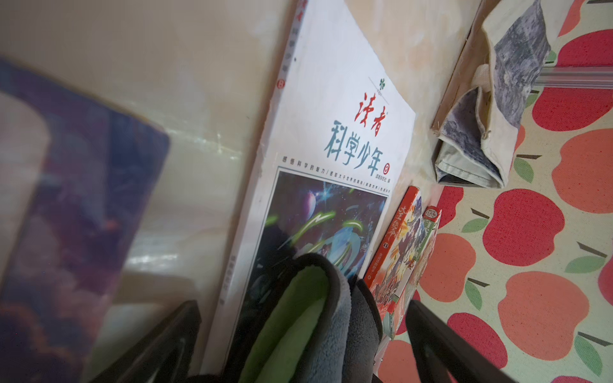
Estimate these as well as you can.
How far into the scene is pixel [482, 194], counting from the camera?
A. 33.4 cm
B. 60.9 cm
B.

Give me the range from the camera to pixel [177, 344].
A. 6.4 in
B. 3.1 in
B.

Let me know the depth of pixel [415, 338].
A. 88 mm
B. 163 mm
A.

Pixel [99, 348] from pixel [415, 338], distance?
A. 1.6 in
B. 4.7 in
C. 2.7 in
B.

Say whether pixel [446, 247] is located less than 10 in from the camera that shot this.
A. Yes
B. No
B.

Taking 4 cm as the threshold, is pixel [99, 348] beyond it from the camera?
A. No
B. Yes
B.

